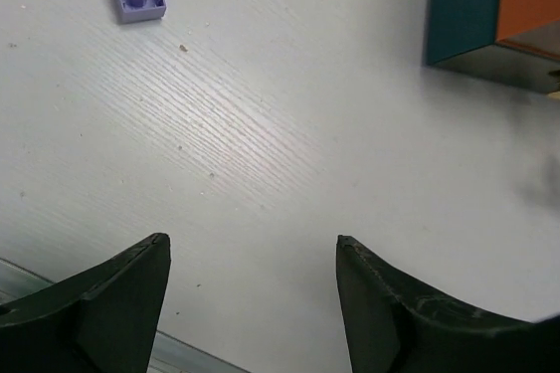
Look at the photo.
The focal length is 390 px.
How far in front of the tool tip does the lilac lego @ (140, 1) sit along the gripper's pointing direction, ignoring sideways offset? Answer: Counting only the direction the gripper points, the lilac lego @ (140, 1) is ahead of the jaw tips by 20.9 cm.
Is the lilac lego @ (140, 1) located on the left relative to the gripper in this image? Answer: yep
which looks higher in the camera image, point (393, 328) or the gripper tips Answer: The gripper tips are higher in the camera image.
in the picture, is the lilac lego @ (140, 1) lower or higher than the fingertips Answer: The lilac lego @ (140, 1) is higher in the picture.
